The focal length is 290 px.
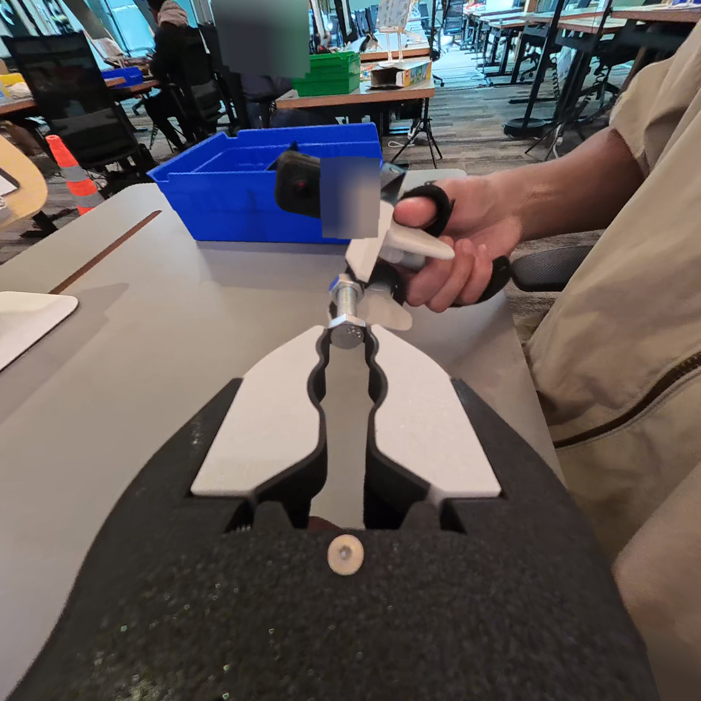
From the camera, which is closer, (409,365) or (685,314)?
(409,365)

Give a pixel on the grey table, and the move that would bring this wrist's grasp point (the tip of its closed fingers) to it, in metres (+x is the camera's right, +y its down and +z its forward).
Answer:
(152, 341), offset (-0.217, 0.000, 0.181)

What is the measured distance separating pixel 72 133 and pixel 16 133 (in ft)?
8.677

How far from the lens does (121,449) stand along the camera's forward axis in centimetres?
24.0

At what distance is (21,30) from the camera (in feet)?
14.797

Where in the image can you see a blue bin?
[246, 197]

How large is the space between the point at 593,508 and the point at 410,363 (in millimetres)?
225

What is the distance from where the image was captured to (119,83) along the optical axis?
2.398 meters

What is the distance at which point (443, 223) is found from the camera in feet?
0.660

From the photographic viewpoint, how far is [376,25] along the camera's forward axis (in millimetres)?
1929

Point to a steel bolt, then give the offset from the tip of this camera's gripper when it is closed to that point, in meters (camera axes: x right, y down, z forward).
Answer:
(345, 303), offset (-0.001, -0.013, -0.002)

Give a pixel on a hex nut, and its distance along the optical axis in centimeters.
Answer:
(341, 282), 14.9 centimeters

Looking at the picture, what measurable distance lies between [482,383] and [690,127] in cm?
20.8

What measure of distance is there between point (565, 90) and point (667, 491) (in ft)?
13.122

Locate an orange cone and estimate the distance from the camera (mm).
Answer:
[72,178], 1385 mm

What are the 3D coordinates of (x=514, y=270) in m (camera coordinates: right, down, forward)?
(0.237, -0.116, 0.426)

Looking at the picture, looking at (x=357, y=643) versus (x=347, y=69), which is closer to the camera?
(x=357, y=643)

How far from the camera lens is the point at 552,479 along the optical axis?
6.5cm

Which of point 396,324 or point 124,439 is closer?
point 396,324

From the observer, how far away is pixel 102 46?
269.9 centimetres

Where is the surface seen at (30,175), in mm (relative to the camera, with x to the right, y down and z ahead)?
(-348, -191, 320)

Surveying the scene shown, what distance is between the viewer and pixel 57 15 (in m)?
4.558
